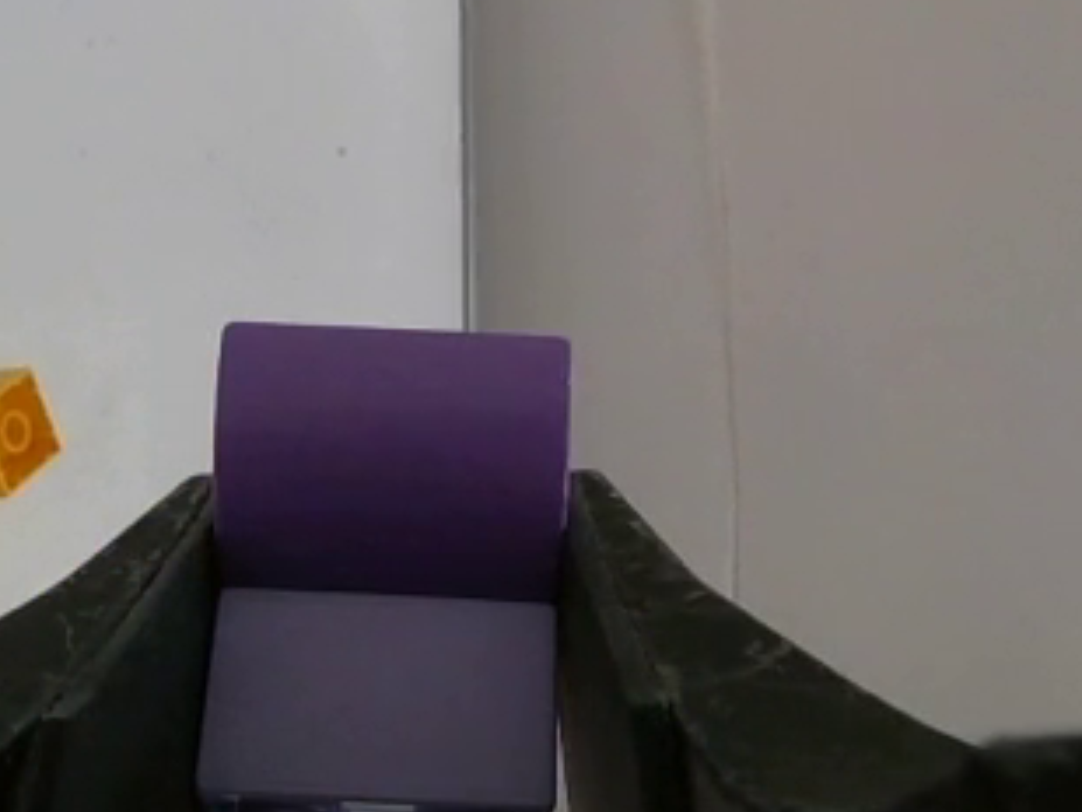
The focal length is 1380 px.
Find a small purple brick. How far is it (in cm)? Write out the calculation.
Location: (386, 460)
Endpoints: (214, 454), (563, 470)
Size in pixels = √((563 − 214)² + (470 − 454)²) = 349 px
Actual size ≈ 3.2 cm
Depth = focal length × actual size / size in pixels = 1380 × 3.2 / 349 = 12.7 cm
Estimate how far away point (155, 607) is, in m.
0.10
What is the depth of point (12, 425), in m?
0.44
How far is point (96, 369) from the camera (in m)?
0.52
